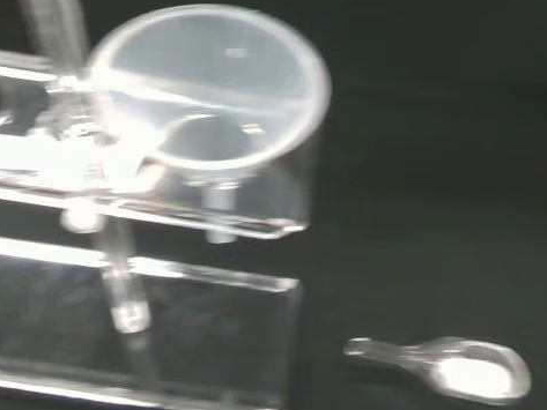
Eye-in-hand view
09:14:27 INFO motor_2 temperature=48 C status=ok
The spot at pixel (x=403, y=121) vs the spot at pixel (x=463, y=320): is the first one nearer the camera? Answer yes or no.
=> no
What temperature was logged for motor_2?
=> The logged temperature for motor_2 was 48 C.
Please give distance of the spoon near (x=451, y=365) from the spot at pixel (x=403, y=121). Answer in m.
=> 0.223
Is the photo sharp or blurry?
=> Blurry, with bright glare
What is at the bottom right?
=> A clear spoon or scoop
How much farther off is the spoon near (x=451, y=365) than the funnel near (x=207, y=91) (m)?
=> 0.117
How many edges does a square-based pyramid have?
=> A square-based pyramid has eight edges.
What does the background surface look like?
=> It is a plain, very dark surface.
